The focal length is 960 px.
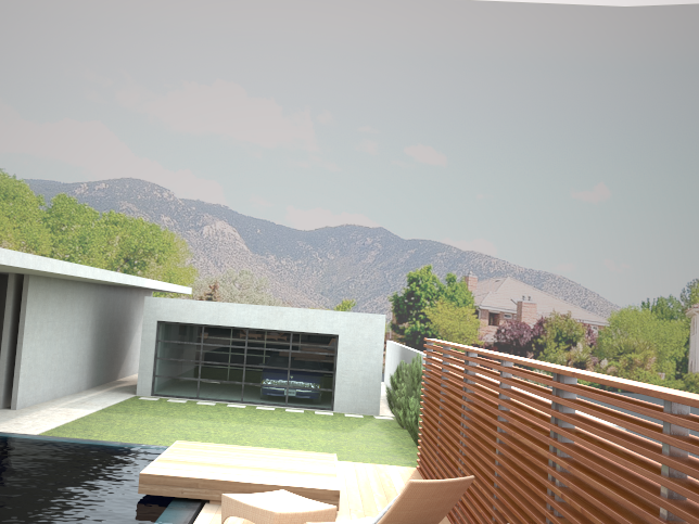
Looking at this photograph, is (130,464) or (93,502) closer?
(93,502)

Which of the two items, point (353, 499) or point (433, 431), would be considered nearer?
point (353, 499)

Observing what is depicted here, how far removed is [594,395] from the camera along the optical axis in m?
5.06

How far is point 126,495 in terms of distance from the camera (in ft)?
31.6

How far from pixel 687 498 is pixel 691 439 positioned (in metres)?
0.27

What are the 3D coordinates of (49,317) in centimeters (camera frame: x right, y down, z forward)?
(-721, 134, 2264)

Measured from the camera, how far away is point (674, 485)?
12.8 ft

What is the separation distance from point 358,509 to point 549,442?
174 inches

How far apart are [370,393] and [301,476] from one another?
55.1 feet

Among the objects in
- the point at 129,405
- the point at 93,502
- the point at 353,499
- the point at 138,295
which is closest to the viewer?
the point at 93,502

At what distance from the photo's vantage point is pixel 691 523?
3710 millimetres

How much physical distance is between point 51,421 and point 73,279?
15.8 feet

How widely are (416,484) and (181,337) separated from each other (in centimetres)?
2061

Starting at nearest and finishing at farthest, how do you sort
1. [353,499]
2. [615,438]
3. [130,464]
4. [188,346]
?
[615,438]
[353,499]
[130,464]
[188,346]

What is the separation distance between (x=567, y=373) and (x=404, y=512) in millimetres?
2116

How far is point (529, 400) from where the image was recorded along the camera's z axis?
6575mm

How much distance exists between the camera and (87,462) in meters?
11.3

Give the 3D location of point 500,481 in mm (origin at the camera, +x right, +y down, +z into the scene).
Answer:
(1139, 1662, 7484)

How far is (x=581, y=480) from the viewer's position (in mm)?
5548

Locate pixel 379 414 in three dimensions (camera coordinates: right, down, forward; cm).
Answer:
(80, 422, 2683)

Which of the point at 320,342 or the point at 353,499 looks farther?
the point at 320,342

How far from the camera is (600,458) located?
521 cm

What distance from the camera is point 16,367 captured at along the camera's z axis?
67.9ft
